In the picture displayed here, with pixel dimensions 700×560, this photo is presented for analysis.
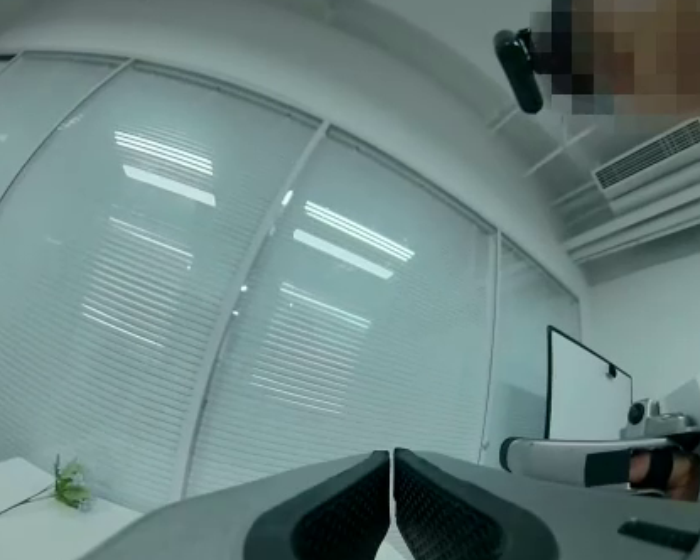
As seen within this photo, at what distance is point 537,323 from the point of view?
1258 mm

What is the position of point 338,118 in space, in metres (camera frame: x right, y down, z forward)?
(-0.069, -0.793, 1.187)

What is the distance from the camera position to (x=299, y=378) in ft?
2.446

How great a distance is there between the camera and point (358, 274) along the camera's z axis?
0.950 metres

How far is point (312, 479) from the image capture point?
70 millimetres

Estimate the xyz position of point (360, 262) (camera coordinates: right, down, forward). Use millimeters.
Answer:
(38, -68, 971)

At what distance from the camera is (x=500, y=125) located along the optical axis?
165.2 centimetres

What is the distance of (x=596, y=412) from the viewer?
0.801m

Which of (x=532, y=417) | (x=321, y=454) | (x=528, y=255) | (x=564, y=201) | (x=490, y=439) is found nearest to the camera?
(x=321, y=454)

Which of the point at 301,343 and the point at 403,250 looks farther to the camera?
the point at 403,250

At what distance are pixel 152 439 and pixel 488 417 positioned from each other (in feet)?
4.112

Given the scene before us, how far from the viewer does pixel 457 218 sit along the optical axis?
1282 mm

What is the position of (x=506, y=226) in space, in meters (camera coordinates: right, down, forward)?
(0.952, -0.358, 1.410)

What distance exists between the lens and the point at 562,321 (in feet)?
4.549

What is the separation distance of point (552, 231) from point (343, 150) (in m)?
1.703

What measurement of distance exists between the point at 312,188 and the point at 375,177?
31.9cm

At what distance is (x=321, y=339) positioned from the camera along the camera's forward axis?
2.670 feet

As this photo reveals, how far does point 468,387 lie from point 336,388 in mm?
585

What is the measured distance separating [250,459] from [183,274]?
0.590 metres

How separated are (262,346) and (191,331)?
214 millimetres

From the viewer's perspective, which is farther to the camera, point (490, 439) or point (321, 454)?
point (490, 439)

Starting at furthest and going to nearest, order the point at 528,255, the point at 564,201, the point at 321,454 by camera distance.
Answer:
the point at 564,201 → the point at 528,255 → the point at 321,454

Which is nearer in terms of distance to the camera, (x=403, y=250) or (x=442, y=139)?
(x=403, y=250)
